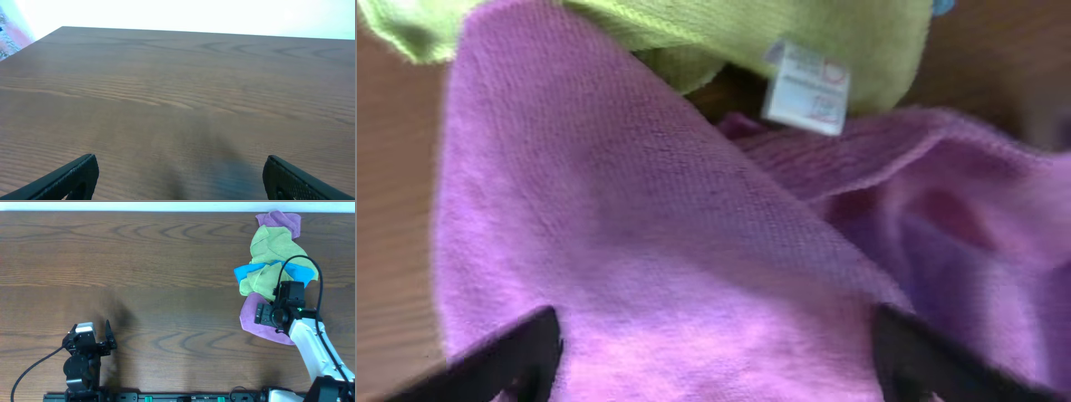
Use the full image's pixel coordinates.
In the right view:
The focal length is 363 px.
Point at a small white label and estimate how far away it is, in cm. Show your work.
Position in the image: (805, 95)
Endpoints: (796, 128), (815, 53)
Size in the image = √((815 − 796)² + (128 − 53)²) = 77 px
True size ≈ 2.2 cm
Depth = focal length × true size / size in the image = 363 × 2.2 / 77 = 10.4 cm
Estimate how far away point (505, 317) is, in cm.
11.7
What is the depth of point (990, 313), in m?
0.125
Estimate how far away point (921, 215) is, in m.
0.144
